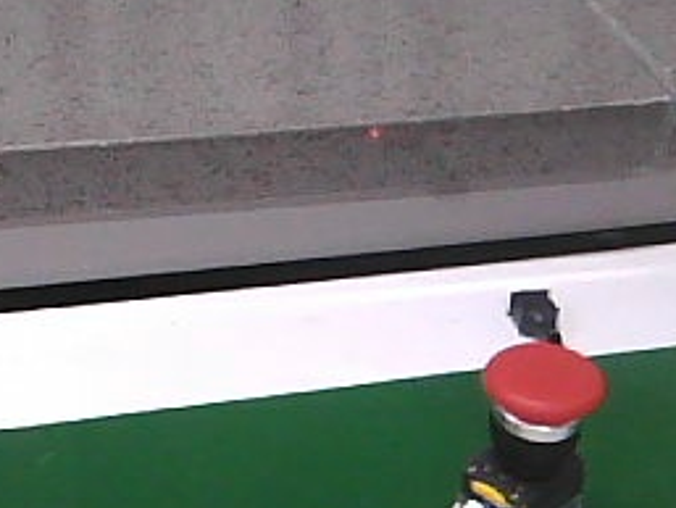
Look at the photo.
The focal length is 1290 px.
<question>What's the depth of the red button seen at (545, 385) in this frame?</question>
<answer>~40.2 centimetres.</answer>
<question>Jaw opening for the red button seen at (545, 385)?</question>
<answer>~3.7 centimetres.</answer>
